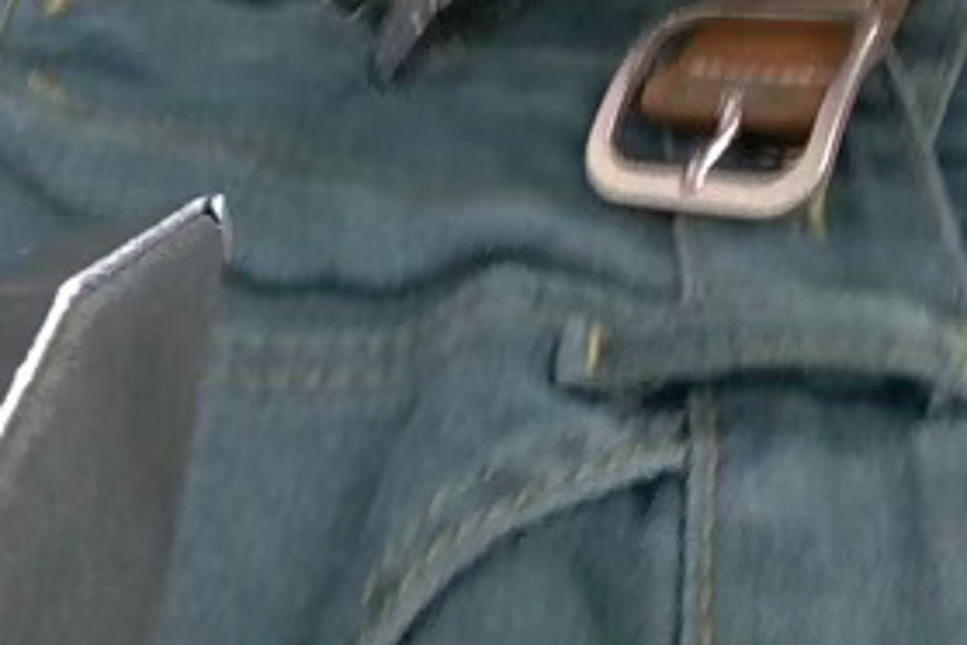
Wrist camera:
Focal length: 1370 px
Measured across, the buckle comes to 4.3 centimetres.
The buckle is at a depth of 22.1 centimetres.
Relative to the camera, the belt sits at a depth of 23.6 centimetres.
